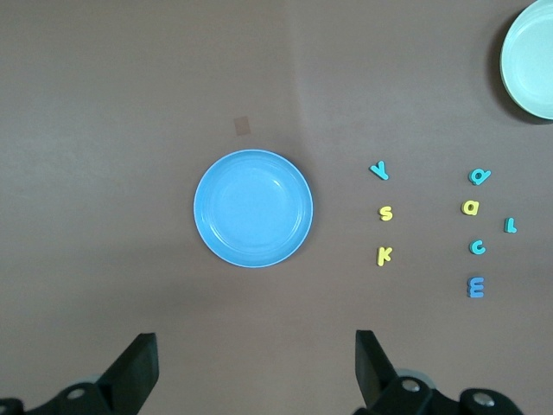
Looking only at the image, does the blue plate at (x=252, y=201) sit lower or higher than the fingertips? In the image, the blue plate at (x=252, y=201) appears higher than the fingertips.
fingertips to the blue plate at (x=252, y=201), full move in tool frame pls It's 3.6cm to the left, 4.4cm up and 41.3cm forward in the gripper's frame.
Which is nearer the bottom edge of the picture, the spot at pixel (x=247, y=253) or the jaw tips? The jaw tips are nearer the bottom of the picture than the spot at pixel (x=247, y=253).
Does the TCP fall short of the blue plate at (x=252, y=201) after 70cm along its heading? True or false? False.
